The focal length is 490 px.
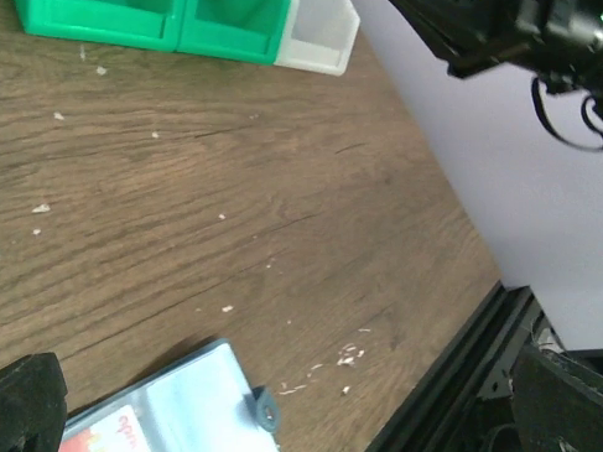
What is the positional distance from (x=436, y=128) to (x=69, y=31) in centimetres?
58.2

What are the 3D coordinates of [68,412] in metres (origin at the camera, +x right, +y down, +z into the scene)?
(-0.130, 0.105, 0.270)

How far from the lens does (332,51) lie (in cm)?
55.3

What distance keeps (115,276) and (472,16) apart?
27.1 cm

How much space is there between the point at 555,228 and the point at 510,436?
351 mm

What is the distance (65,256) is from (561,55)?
12.87 inches

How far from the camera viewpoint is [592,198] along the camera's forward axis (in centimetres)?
68.1

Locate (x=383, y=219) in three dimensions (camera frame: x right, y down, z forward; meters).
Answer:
(0.094, -0.008, 0.567)

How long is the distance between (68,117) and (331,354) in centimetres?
28.5

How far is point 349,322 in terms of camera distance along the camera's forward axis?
1.501 ft

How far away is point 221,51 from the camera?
437mm

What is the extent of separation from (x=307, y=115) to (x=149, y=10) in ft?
0.687

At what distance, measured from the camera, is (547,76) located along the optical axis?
0.303 metres

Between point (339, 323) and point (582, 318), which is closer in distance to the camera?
point (339, 323)

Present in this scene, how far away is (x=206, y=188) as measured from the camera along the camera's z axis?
40.4 centimetres

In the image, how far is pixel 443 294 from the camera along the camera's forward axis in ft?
1.947

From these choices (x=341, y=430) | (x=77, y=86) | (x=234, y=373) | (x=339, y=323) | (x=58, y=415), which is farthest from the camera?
(x=339, y=323)

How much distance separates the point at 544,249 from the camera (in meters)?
0.736

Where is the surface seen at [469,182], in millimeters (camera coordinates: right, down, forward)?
(265, -69, 768)

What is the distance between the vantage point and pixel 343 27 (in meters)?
0.558

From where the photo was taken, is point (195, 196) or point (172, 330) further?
point (195, 196)

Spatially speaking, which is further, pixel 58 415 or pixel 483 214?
pixel 483 214

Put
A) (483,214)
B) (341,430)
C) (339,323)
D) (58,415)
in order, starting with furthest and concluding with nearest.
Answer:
(483,214)
(339,323)
(341,430)
(58,415)
